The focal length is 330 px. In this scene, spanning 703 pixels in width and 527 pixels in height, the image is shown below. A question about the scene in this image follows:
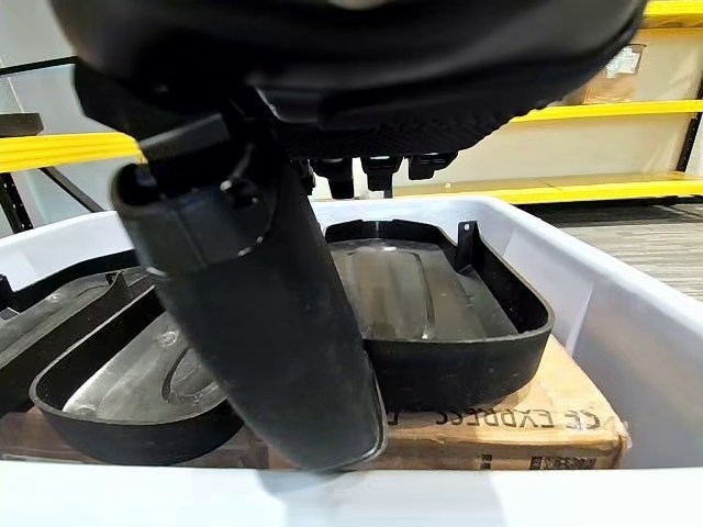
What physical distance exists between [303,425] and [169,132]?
64 mm

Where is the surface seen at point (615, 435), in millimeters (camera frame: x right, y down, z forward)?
(94, 58, 118)

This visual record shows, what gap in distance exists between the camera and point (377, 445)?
0.092 meters

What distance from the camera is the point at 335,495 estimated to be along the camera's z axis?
0.293ft

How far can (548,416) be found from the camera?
0.124 m

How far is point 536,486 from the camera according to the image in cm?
9.2

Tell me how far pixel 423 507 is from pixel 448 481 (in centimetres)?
1.0

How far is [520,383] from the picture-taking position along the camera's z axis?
0.397 feet

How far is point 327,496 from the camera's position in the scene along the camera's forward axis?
0.089 m

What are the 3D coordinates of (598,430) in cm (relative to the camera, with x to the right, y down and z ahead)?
(8.8, 5.7, 11.9)

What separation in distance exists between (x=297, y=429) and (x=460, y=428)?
0.216ft

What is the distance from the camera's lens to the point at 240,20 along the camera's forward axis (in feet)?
0.138

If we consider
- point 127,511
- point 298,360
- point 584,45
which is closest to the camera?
point 584,45

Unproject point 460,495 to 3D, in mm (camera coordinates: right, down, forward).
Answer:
(30, 61, 91)

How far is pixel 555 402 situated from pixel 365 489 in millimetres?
85

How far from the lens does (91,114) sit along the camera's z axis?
0.179 ft

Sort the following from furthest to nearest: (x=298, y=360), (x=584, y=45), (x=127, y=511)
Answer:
(x=127, y=511)
(x=298, y=360)
(x=584, y=45)

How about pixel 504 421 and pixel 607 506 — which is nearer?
pixel 607 506

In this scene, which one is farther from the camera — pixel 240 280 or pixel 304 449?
pixel 304 449

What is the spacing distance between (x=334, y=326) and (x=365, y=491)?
0.051 m

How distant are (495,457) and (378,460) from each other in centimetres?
4.1

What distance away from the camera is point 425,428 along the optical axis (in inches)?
4.63

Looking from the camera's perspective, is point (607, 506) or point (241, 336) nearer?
point (241, 336)
